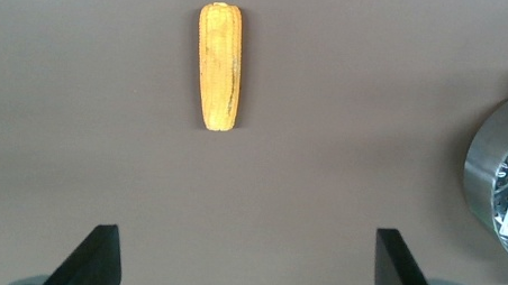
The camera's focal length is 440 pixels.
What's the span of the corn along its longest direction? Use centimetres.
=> I'd say 15.4 centimeters.
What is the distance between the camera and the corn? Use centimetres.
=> Maybe 51.1 centimeters.
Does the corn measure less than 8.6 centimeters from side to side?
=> Yep
